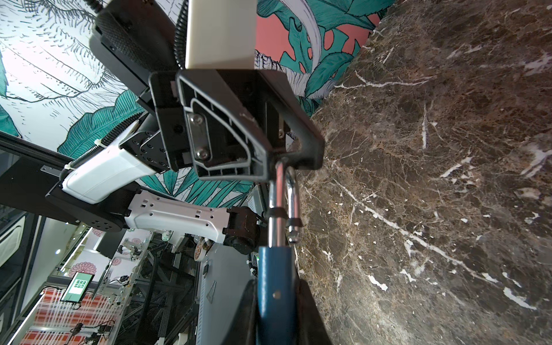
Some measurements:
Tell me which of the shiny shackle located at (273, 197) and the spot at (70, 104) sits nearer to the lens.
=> The shiny shackle located at (273, 197).
